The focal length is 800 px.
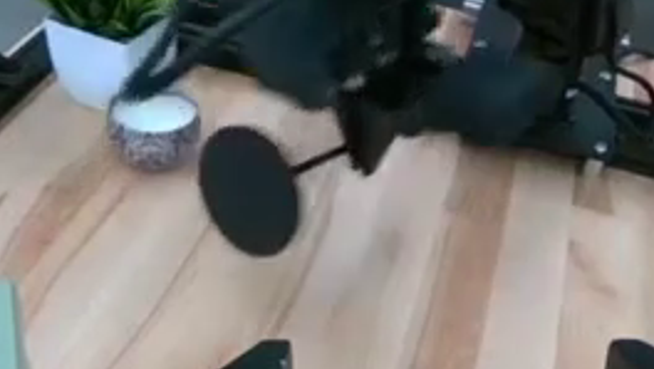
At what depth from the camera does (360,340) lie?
0.463 metres

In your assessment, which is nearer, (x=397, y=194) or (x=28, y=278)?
(x=28, y=278)

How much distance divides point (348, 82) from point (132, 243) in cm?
17.8

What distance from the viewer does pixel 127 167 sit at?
0.564 m

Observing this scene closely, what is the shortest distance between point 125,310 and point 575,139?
1.120ft

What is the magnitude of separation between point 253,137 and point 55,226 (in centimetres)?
18.5

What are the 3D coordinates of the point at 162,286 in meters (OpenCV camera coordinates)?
(-0.098, 0.061, 0.484)

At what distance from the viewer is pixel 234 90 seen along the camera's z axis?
641 mm

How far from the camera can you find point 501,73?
0.563 metres

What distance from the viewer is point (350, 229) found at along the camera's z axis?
534 mm

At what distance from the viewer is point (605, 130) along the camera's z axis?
59.2 centimetres

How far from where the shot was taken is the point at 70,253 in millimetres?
499

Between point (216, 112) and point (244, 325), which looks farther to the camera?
point (216, 112)

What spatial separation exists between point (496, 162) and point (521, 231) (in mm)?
76

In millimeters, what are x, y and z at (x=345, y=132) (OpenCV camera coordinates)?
(11, -28, 440)

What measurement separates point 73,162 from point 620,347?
506 millimetres

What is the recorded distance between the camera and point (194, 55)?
48.4 cm

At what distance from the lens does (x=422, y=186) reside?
574 mm

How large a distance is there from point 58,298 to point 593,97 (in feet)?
1.306

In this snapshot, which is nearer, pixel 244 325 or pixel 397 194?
pixel 244 325

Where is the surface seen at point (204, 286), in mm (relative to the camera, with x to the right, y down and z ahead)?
(-73, 62, 486)
